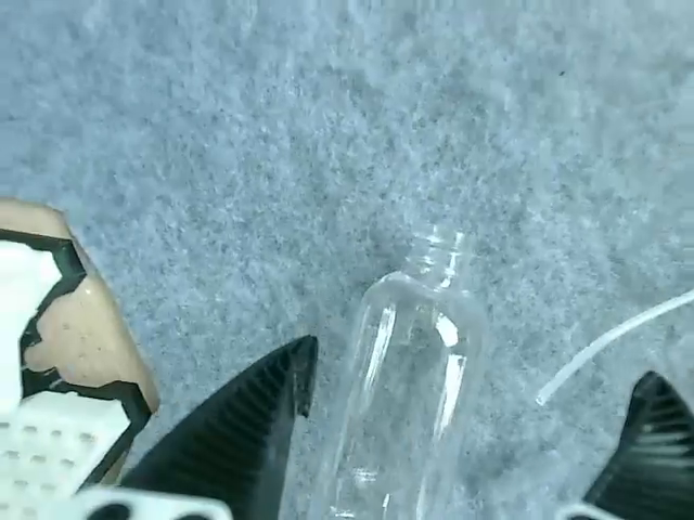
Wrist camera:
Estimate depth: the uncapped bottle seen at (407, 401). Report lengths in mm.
172 mm

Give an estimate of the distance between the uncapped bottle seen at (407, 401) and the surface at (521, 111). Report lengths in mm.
105 mm

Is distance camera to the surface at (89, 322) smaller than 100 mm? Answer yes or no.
no

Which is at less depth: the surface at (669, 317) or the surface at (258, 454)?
the surface at (258, 454)

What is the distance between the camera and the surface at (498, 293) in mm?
167 mm

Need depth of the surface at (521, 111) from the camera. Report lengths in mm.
159 mm

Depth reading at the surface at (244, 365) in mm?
169 mm

